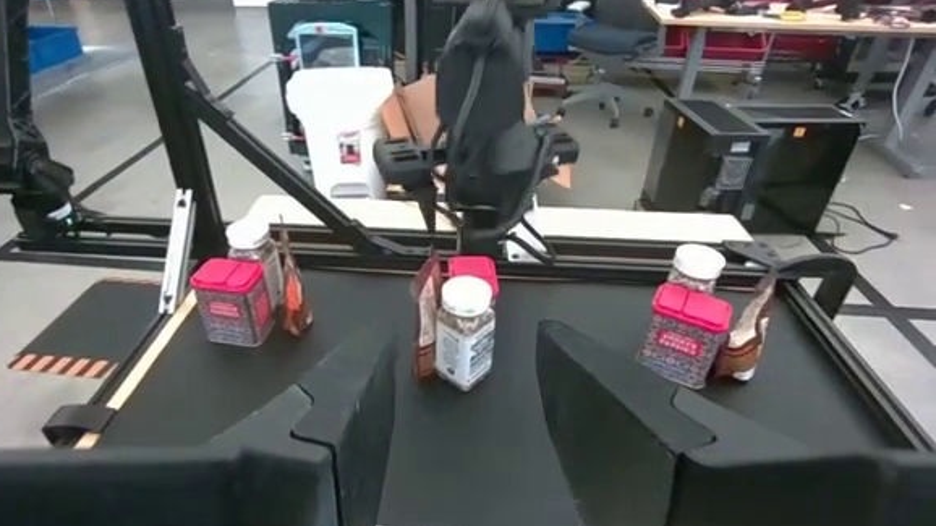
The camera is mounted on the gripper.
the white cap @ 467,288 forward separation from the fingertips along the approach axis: 13 in
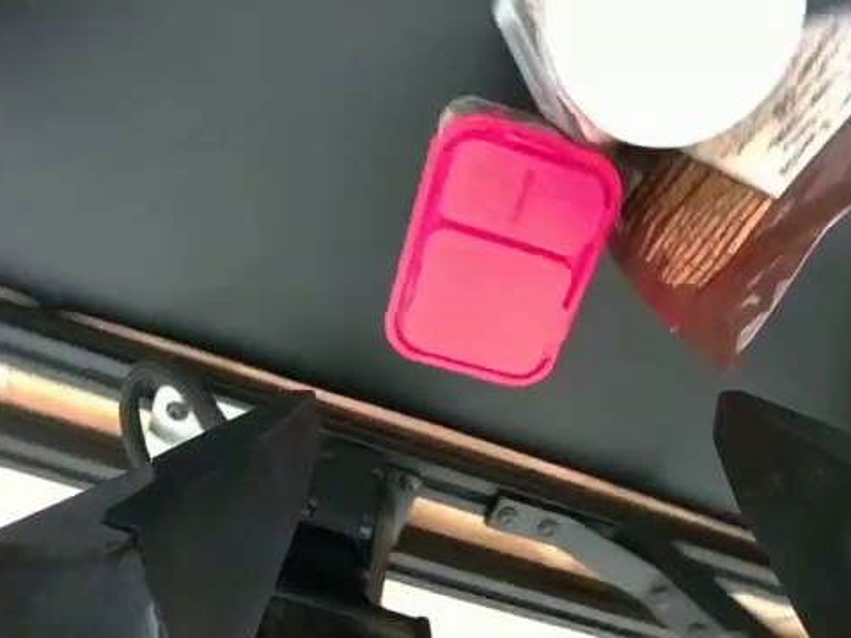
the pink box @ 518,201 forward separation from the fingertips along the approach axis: 2 in
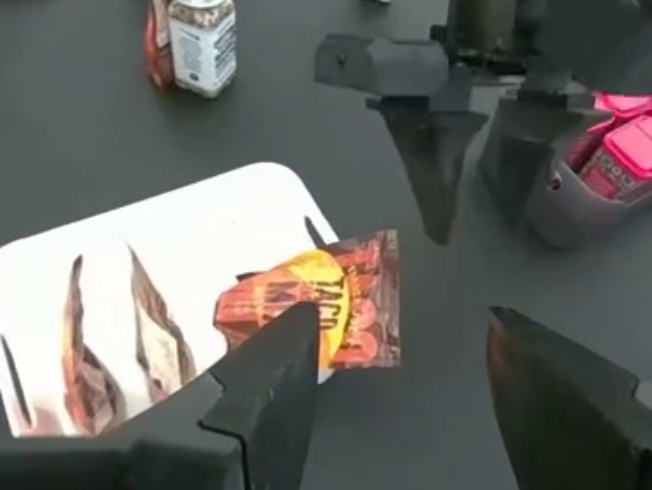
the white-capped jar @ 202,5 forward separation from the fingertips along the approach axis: 15 in
